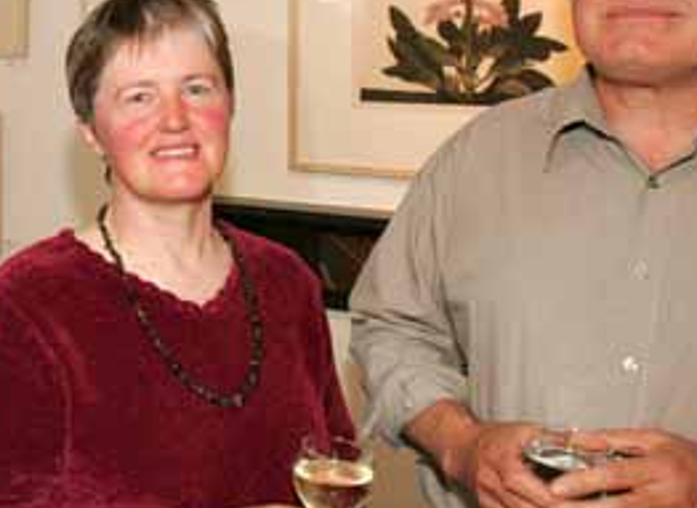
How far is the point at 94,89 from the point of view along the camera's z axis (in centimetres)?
172

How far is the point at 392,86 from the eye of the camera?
10.6 feet

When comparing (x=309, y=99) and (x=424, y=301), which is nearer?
(x=424, y=301)

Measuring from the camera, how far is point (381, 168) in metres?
3.27

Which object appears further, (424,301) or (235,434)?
(424,301)

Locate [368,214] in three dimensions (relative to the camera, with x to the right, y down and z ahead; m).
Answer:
(0.05, -0.12, 3.27)

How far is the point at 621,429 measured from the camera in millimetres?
1736

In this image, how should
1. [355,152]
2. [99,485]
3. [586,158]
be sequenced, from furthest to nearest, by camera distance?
[355,152], [586,158], [99,485]

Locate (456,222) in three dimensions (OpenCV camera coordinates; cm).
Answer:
(19, -6, 202)

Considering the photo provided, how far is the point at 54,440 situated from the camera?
1.58 metres

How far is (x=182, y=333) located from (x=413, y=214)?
0.59m

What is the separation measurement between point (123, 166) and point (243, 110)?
1.82 m

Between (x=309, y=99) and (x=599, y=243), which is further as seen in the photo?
(x=309, y=99)

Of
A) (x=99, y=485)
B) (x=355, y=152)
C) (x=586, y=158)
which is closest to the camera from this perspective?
(x=99, y=485)

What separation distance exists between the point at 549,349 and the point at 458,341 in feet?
0.86

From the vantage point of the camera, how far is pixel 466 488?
1.87 metres

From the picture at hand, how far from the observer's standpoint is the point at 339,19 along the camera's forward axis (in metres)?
3.29

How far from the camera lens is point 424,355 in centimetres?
205

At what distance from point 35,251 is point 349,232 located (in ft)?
5.46

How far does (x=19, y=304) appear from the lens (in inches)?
62.7

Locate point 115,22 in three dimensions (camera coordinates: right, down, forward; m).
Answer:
(-0.37, -0.37, 1.70)

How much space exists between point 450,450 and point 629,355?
319 millimetres

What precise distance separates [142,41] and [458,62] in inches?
62.4
